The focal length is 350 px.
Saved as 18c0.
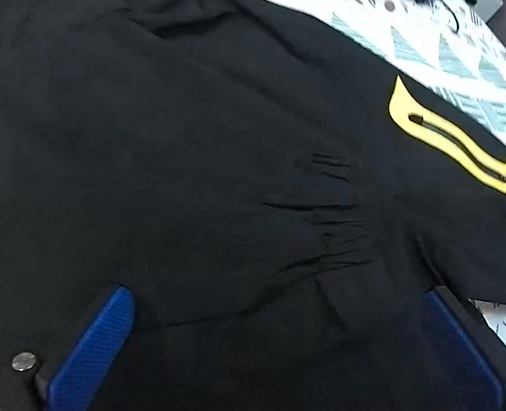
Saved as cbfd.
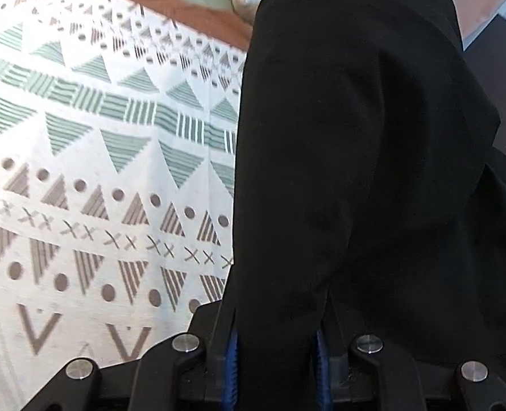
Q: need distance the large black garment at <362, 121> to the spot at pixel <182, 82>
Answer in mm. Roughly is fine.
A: 526
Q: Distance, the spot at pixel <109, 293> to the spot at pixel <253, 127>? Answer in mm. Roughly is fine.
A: 257
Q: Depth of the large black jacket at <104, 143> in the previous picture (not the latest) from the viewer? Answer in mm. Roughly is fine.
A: 170
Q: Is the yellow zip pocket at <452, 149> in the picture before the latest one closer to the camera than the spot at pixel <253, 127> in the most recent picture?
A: no
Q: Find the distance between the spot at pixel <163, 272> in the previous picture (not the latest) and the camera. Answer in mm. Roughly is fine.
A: 156
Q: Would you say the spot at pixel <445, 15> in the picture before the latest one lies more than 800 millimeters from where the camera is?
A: no
